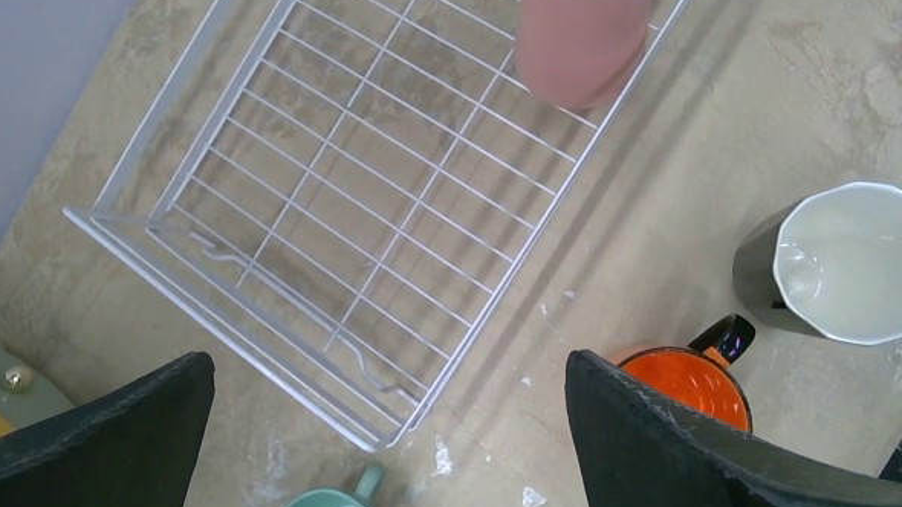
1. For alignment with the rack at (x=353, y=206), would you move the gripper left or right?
The side of the gripper that the rack at (x=353, y=206) is on is the left.
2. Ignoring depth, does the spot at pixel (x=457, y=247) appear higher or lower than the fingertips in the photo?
The spot at pixel (x=457, y=247) is higher in the photo.
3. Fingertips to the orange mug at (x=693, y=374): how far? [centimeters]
Measured at the fingertips, my distance to the orange mug at (x=693, y=374) is 26.5 cm.
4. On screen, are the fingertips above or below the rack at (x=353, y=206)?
In the image, the fingertips are below the rack at (x=353, y=206).
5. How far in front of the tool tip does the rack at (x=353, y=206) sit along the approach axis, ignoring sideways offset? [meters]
The forward distance from the fingertips along the gripper's axis to the rack at (x=353, y=206) is 0.277 m.
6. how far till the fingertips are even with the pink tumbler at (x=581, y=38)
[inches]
The remaining forward travel before the fingers are even with the pink tumbler at (x=581, y=38) is 8.8 in.
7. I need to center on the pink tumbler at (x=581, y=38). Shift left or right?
From the hand's current position, the pink tumbler at (x=581, y=38) is to the right.
